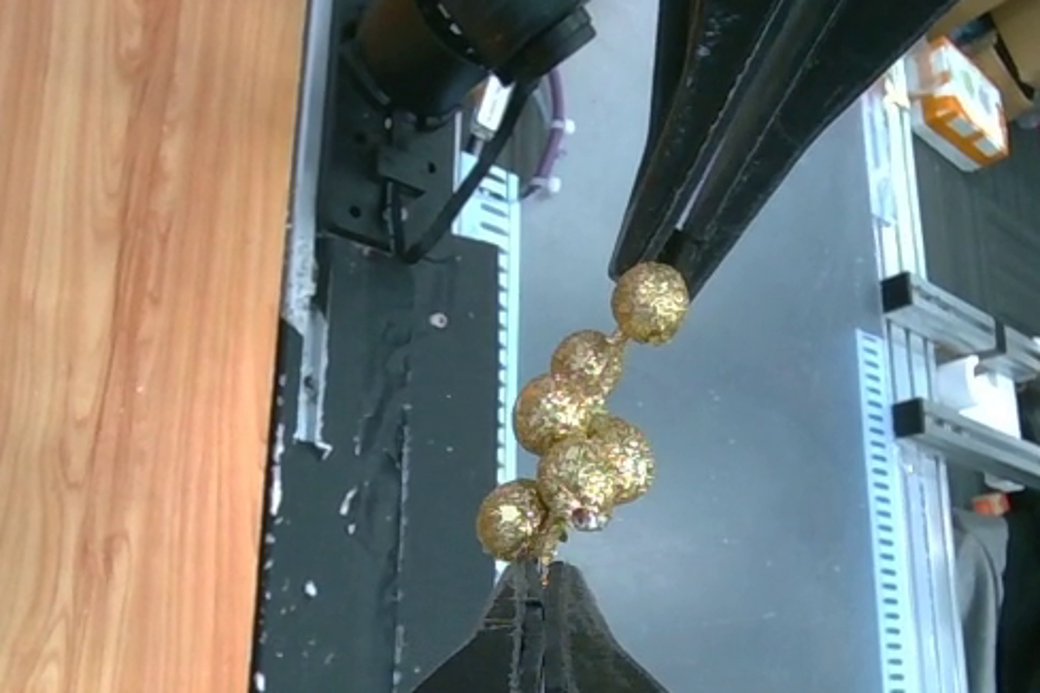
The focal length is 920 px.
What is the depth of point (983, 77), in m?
2.950
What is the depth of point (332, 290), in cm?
42.9
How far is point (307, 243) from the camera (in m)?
0.425
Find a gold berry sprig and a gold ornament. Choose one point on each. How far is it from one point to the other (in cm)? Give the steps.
Gold berry sprig: at (592, 449), depth ≈ 14.7 cm
Gold ornament: at (649, 300), depth ≈ 15.2 cm
Gap across the image ≈ 2.7 cm
Depth gap = 15.2 − 14.7 = 0.5 cm
Straight-line distance = √(gap across the image² + depth gap²) = √(2.7² + 0.5²) = 2.7 cm
